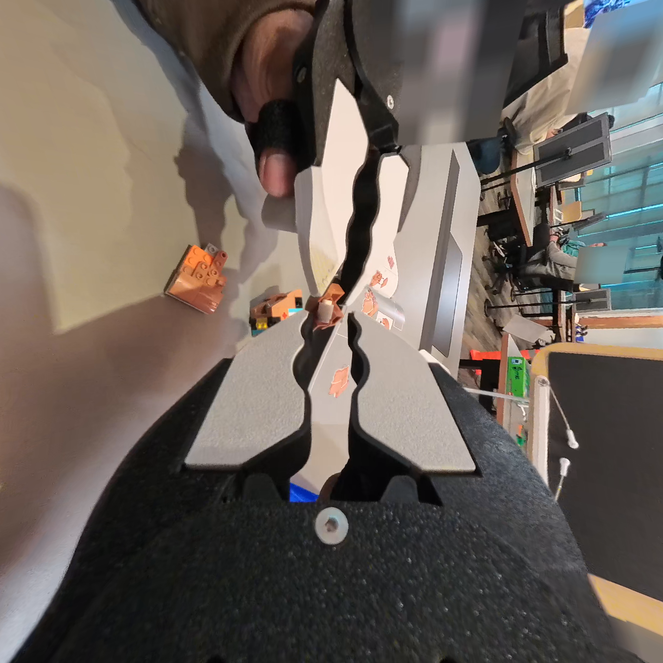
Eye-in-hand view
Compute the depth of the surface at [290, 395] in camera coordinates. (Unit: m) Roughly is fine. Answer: Estimated at 0.08 m.
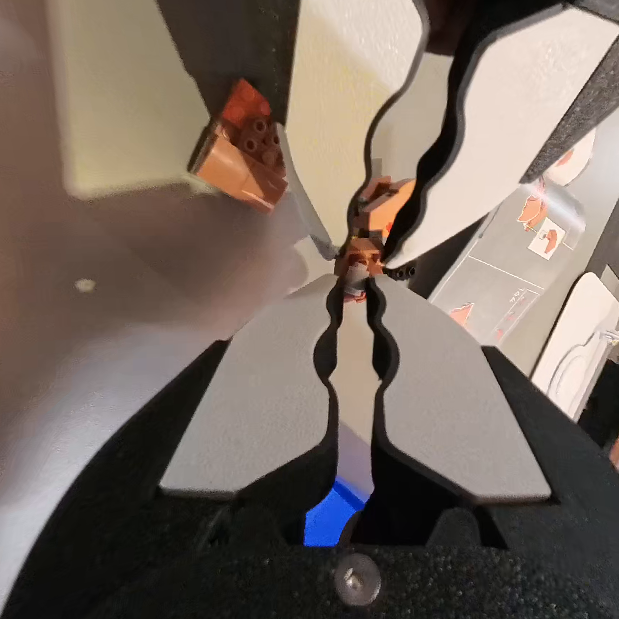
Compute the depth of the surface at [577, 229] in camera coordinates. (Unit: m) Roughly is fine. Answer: Estimated at 0.26 m.
